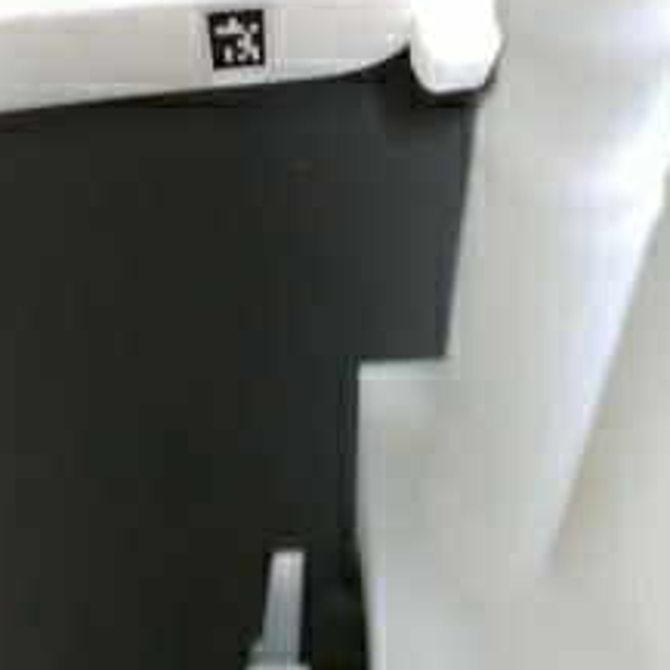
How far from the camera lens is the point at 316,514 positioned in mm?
174

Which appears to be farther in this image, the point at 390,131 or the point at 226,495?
the point at 390,131

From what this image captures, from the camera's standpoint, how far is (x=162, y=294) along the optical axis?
0.18 m

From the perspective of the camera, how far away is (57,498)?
0.17 metres

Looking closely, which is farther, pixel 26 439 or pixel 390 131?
pixel 390 131

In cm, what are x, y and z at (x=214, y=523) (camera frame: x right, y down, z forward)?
(-4.2, 3.7, 17.0)

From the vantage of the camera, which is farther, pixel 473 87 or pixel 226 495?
pixel 473 87

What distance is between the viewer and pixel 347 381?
0.598 feet

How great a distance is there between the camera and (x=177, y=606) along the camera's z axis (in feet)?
0.54

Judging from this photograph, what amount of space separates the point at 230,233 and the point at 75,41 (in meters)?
0.06

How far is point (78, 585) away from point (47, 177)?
85mm

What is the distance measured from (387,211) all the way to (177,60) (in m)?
0.09

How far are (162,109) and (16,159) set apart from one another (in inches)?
2.09

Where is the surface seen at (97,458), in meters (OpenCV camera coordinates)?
(-0.082, 0.024, 0.169)

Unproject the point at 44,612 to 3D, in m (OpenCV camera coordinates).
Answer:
(-0.094, 0.051, 0.160)

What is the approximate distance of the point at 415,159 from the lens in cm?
19.9

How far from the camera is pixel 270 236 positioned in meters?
0.19

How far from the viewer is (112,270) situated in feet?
0.59

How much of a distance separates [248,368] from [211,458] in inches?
0.87

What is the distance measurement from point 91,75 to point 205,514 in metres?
0.10

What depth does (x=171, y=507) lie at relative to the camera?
0.17 m
